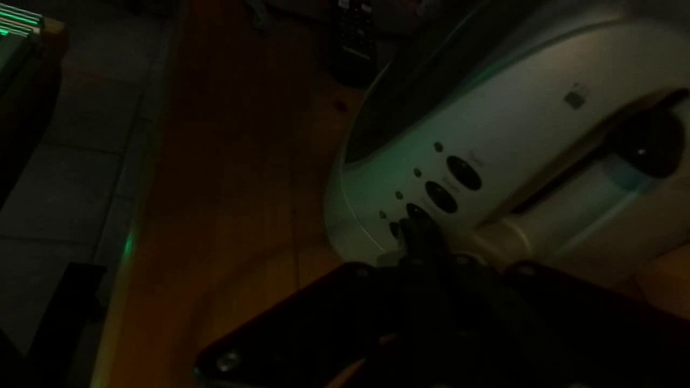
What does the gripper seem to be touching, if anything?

The buttons on the silver appliance

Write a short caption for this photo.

A dark gripper reaches toward the buttons of a silver appliance on a wooden surface in a dim room.

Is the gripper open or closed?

The gripper looks closed, with its dark fingers brought together at the tip.

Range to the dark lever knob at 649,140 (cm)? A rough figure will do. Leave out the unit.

12

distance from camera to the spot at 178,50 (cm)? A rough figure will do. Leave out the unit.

28

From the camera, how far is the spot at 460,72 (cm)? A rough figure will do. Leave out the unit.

16

